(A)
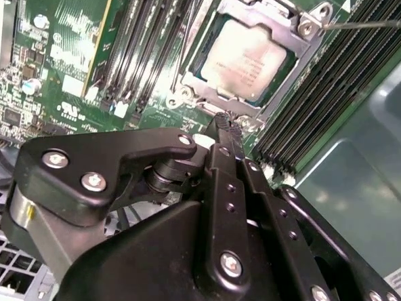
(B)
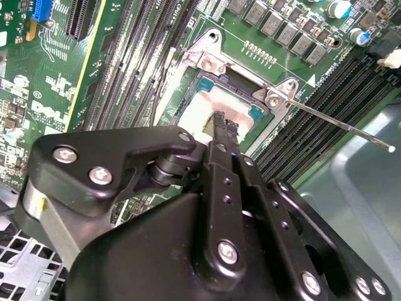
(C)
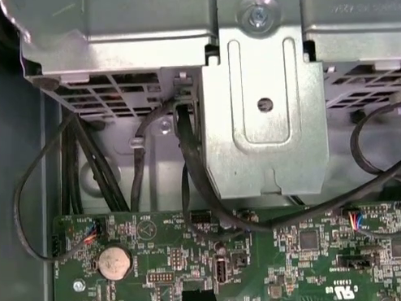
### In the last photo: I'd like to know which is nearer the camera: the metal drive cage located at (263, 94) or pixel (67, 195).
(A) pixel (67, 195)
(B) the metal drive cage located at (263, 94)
(B) the metal drive cage located at (263, 94)

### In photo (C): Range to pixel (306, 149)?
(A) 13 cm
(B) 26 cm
(A) 13 cm

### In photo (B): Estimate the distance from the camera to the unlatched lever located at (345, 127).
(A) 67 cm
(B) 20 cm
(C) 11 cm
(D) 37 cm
(C) 11 cm

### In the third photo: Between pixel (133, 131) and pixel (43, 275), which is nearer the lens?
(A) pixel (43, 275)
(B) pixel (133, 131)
(A) pixel (43, 275)

